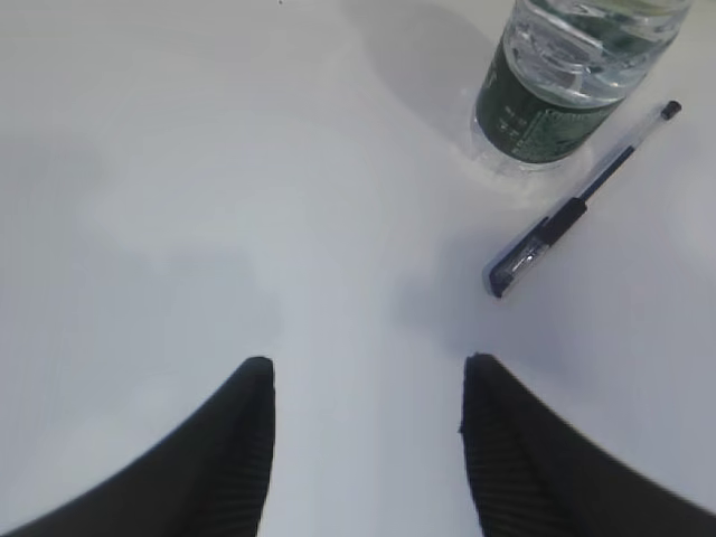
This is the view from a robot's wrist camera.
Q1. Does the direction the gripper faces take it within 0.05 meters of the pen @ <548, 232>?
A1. No.

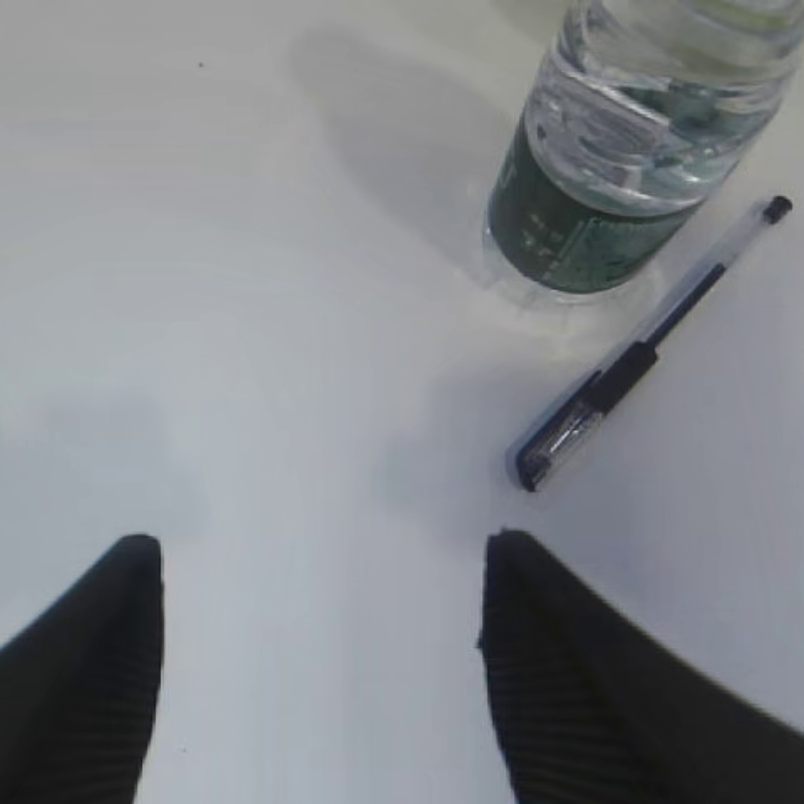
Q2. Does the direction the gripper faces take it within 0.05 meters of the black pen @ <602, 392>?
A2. No.

